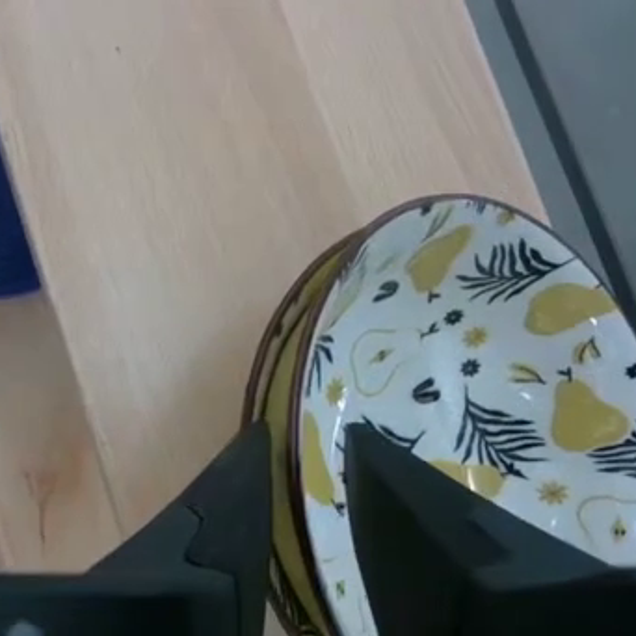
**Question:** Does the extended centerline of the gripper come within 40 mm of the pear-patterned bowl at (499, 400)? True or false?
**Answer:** false

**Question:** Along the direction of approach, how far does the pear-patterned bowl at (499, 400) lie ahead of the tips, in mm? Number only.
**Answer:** 51

